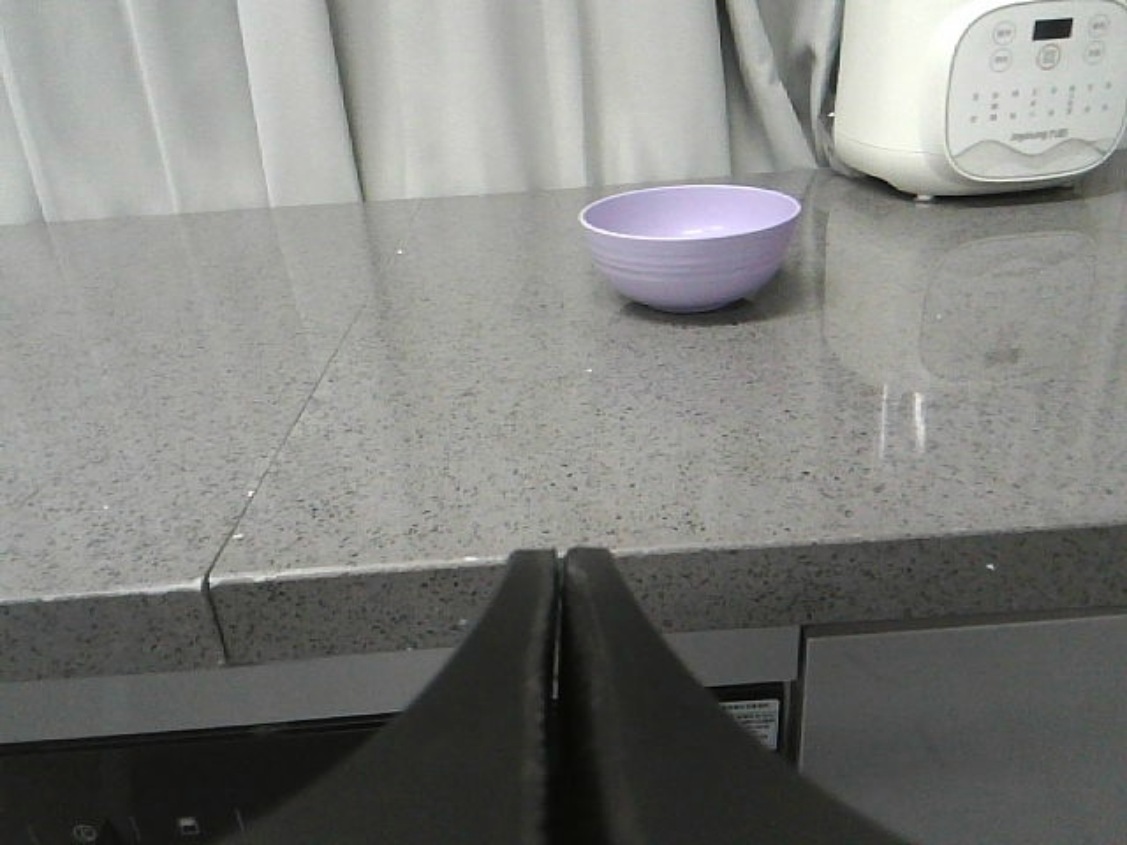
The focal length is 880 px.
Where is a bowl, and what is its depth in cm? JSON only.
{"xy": [678, 247], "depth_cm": 49.0}
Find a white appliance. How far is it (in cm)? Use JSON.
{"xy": [964, 95], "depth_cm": 67.8}
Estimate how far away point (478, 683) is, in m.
0.08
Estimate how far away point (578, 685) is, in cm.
9.5
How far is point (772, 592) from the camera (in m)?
0.34
